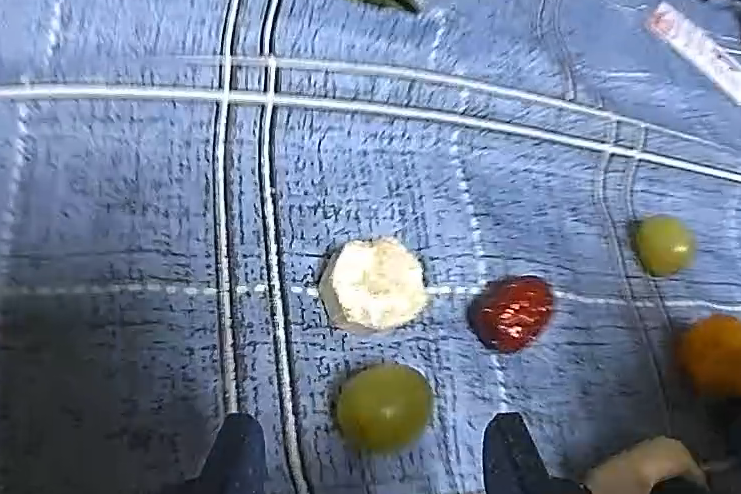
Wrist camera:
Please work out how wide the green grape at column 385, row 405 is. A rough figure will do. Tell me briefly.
Just about 25 mm.
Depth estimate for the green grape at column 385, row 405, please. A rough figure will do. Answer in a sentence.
It's 157 mm away.
